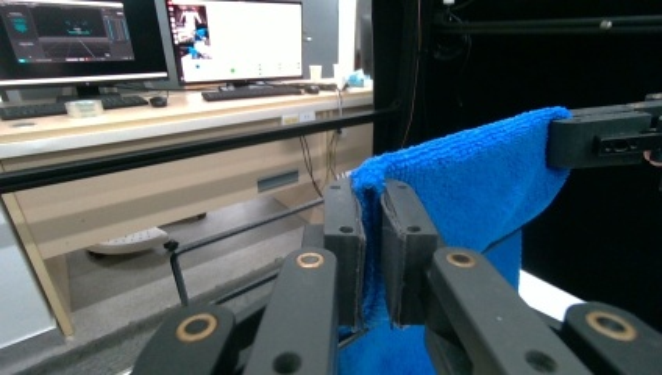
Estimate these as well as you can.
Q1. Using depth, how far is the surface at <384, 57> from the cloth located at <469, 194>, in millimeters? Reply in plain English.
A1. In the real scene, the surface at <384, 57> and the cloth located at <469, 194> are separated by 1288 mm, point to point.

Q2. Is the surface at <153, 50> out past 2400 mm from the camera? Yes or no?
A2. no

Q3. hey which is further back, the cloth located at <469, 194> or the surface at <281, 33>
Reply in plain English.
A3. Of the two, the cloth located at <469, 194> and the surface at <281, 33>, the farther is the surface at <281, 33>.

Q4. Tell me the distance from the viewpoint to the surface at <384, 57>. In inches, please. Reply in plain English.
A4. The estimated depth of the surface at <384, 57> from the camera is 51.6 in.

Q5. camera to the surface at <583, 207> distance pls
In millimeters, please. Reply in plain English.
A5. The surface at <583, 207> appears at a camera distance of 1127 mm.

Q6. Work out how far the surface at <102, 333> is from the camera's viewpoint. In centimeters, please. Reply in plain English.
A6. In camera coordinates, the surface at <102, 333> has a depth of 123.1 cm.

